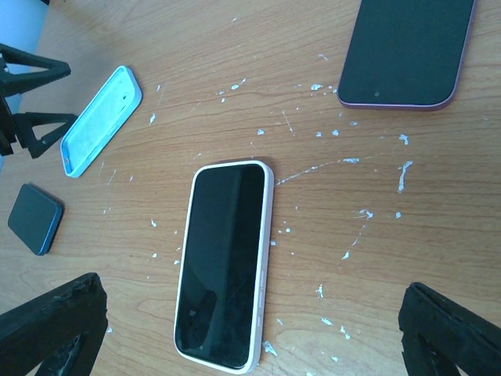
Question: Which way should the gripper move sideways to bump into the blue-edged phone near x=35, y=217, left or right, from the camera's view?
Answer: Left.

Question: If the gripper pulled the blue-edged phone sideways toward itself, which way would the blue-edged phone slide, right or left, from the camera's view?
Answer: Right.

